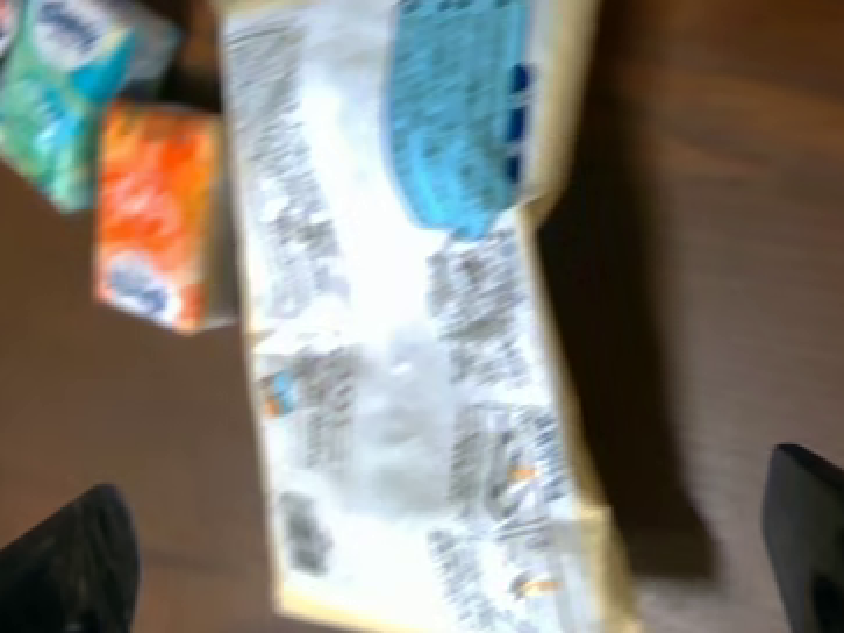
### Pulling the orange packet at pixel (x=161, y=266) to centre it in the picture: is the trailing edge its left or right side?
left

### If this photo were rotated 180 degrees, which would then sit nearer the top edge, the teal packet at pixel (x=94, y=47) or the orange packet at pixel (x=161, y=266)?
the orange packet

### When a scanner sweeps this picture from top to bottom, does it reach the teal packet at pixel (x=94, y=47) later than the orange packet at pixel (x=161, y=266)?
no

